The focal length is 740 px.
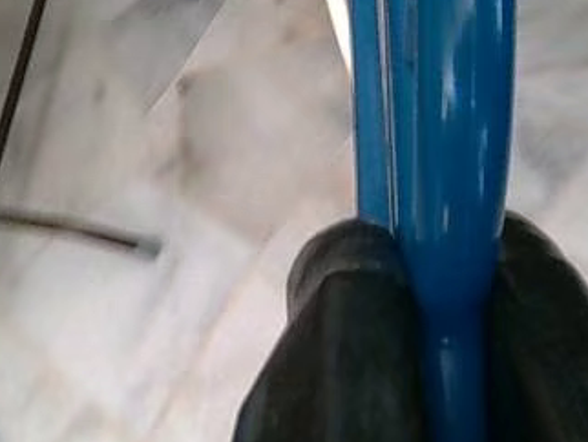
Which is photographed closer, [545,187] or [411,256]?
[411,256]

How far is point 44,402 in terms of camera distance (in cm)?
99.0

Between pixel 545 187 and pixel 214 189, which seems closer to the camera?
pixel 545 187

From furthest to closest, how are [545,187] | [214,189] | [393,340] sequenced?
[214,189] > [545,187] > [393,340]

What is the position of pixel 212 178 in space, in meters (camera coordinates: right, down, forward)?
(-0.112, -0.060, 1.019)

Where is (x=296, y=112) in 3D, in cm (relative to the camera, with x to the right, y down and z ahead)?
(0.4, -15.0, 100.6)

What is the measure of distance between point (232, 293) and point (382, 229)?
2.818 feet

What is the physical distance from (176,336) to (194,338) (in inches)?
1.11

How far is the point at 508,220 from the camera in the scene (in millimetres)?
81

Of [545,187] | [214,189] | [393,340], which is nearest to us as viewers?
[393,340]

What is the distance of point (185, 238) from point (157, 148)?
0.541 ft

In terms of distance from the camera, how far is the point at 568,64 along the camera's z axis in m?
0.89

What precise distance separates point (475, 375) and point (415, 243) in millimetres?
14

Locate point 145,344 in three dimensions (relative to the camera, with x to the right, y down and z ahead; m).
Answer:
(-0.193, 0.160, 0.957)

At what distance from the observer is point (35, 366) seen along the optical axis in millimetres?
1020

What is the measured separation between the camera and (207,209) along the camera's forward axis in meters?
1.00

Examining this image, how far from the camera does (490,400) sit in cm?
6.8

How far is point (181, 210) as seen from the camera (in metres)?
1.02

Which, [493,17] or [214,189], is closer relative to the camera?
[493,17]

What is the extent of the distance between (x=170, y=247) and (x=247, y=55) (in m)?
0.31

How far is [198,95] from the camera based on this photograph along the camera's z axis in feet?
3.60

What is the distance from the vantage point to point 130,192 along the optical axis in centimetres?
107.1

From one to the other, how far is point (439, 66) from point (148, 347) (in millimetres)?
922
